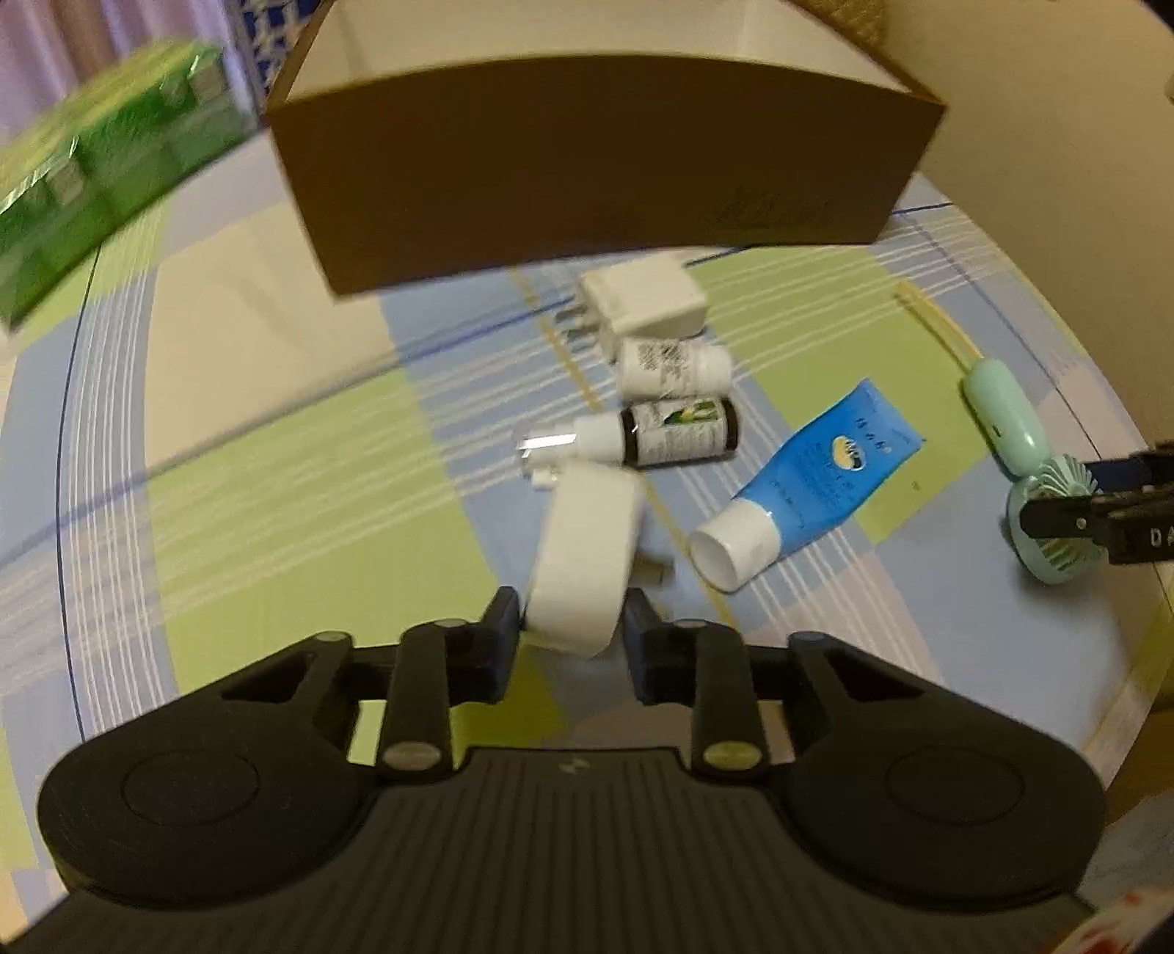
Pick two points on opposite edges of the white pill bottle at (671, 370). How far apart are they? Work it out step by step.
Real size ≈ 5.0 cm
Edges: (613, 370), (732, 370)
Apparent size = 732 - 613 = 119 px
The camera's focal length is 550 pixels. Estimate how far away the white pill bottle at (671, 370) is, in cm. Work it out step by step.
Distance = focal length × real size / apparent size = 550 × 5.0 / 119 = 23.1 cm
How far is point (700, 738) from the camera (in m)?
0.065
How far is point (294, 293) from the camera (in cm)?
26.2
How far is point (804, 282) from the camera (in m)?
0.281
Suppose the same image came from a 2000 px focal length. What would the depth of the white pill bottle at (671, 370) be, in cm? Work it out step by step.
Distance = focal length × real size / apparent size = 2000 × 5.0 / 119 = 84.0 cm
